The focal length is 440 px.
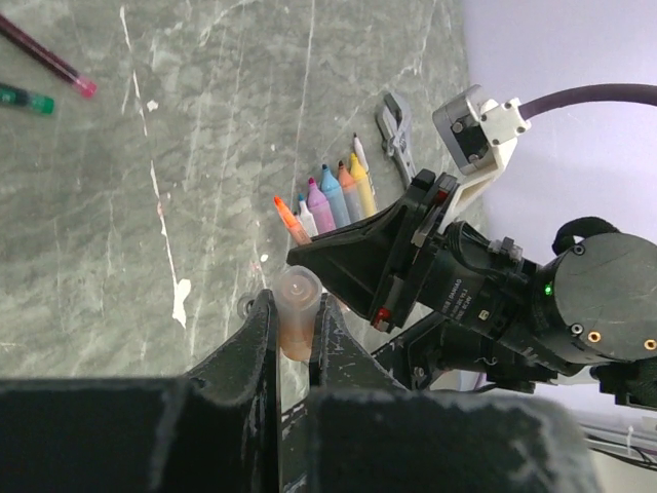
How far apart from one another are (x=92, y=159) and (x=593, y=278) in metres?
0.28

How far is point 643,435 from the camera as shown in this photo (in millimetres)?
716

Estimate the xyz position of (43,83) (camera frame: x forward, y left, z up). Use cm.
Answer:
(24.4, 16.0, 9.1)

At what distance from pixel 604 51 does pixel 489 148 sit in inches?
23.46

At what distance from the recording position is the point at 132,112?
11.20 inches

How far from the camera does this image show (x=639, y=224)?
2.243ft

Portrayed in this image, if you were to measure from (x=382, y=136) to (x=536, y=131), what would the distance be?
0.37m

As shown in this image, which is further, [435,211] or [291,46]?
[291,46]

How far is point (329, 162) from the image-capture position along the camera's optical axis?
438mm

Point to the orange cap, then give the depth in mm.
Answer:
(299,293), 122 mm

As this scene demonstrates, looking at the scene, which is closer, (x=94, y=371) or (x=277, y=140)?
(x=94, y=371)

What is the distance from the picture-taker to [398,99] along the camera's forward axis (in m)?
0.52

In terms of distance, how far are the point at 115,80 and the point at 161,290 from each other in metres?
0.14

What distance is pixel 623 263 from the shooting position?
198mm

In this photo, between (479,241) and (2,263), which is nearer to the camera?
(2,263)

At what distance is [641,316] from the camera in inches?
7.59

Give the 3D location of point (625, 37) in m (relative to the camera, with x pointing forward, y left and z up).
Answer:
(0.647, -0.434, 0.305)

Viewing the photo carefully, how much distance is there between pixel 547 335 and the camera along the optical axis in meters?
0.23
